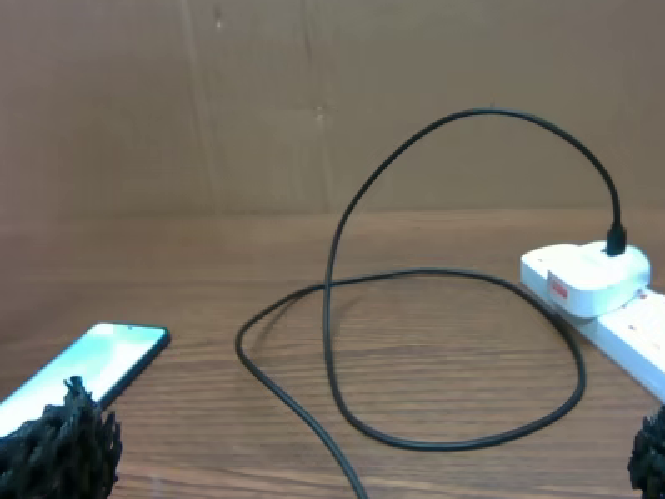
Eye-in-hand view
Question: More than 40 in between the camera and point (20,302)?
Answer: Nope

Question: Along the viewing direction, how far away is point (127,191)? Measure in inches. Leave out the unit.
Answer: 28.2

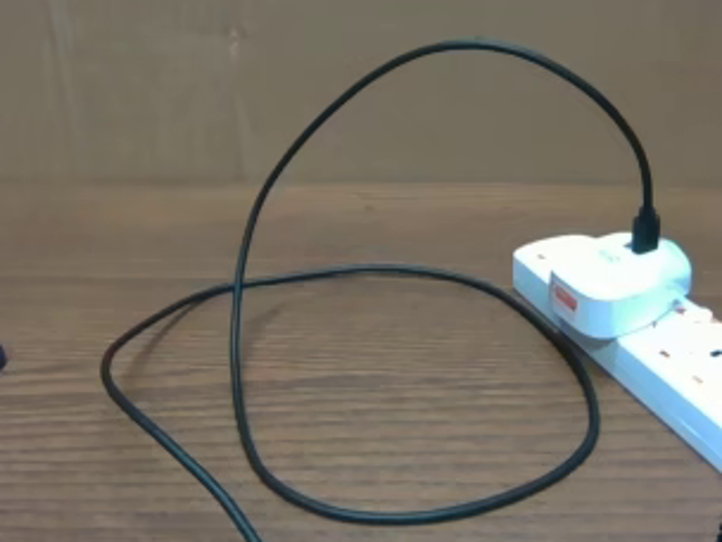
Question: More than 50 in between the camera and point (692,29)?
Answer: Nope

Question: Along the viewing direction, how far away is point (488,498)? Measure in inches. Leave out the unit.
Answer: 13.2

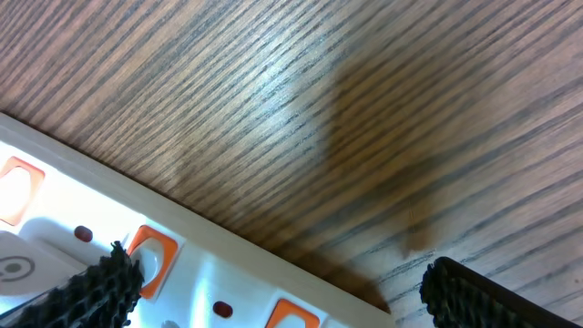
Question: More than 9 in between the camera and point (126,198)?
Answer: Nope

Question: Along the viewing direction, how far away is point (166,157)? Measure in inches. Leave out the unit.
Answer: 4.5

